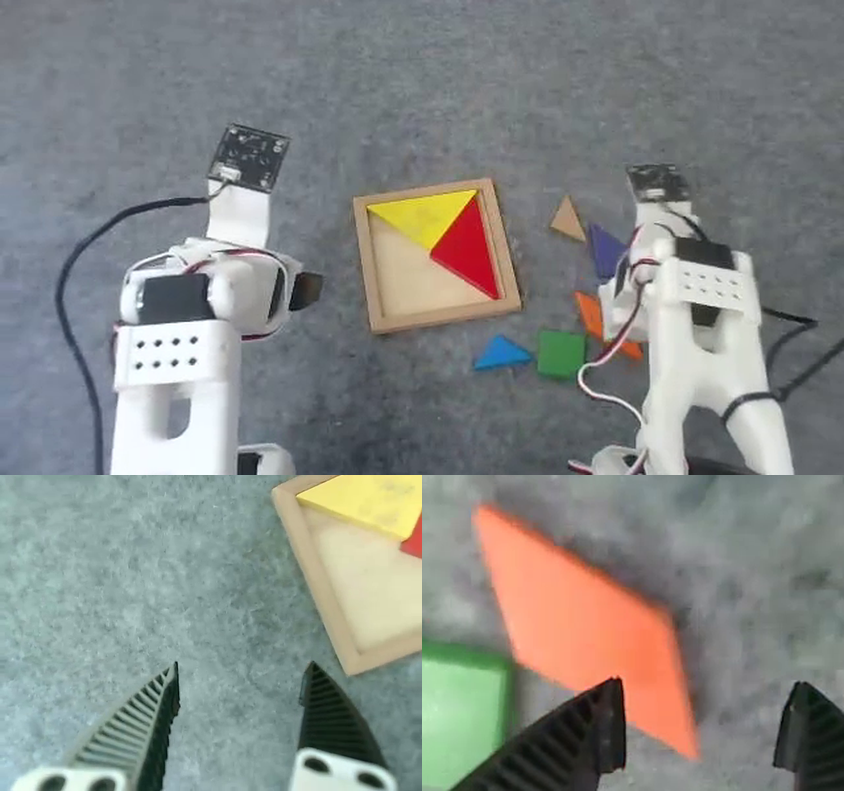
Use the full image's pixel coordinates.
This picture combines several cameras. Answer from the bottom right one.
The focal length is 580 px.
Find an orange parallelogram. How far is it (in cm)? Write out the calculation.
Location: (582, 627)
Endpoints: (557, 682), (617, 582)
Apparent size = sqrt((617 - 557)^2 + (682 - 582)^2) = 117 px
Physical size: about 2.6 cm
Depth = focal length * physical size / apparent size = 580 * 2.6 / 117 = 12.9 cm
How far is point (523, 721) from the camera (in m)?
0.146
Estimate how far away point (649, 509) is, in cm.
12.7
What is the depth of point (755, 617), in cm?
13.5
